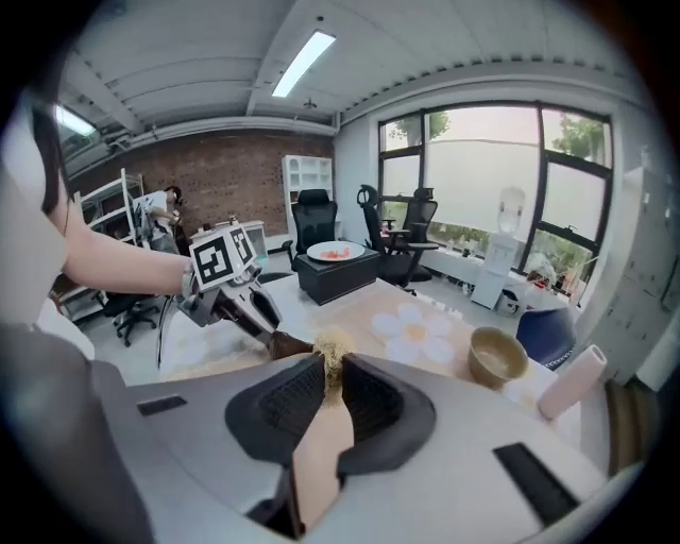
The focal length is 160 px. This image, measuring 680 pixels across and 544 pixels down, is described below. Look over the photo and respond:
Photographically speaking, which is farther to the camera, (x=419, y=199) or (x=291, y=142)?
(x=291, y=142)

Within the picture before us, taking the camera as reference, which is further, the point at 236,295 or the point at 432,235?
the point at 432,235

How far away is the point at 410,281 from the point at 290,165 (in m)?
2.88

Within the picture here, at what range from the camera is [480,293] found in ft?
4.79

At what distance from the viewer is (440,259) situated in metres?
2.02

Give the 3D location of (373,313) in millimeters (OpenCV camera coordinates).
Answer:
(86, 88, 357)

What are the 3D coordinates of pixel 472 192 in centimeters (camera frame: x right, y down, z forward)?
(189.5, -115.3, 168.2)

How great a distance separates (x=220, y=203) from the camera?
2.32m

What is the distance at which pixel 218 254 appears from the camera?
180 mm

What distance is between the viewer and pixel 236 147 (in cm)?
207.4

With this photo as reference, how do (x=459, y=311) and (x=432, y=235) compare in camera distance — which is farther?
(x=432, y=235)

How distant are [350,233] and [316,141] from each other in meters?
2.11

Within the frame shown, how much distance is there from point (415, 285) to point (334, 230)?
1.29 metres

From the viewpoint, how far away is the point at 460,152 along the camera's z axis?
1577 mm

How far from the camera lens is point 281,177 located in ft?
8.95

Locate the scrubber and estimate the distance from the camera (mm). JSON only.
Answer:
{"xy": [328, 351], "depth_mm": 107}

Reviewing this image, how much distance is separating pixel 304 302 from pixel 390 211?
311.0 cm

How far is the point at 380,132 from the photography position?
2.32 metres
